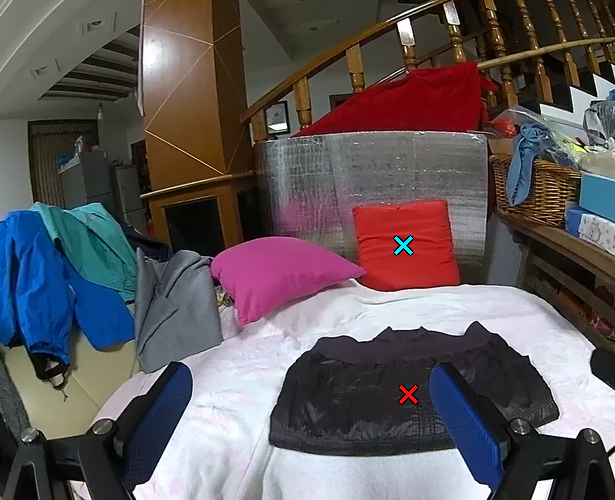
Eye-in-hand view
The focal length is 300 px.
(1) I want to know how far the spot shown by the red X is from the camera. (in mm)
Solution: 438
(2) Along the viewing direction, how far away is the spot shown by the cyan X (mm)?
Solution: 1103
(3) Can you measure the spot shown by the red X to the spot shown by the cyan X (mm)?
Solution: 744
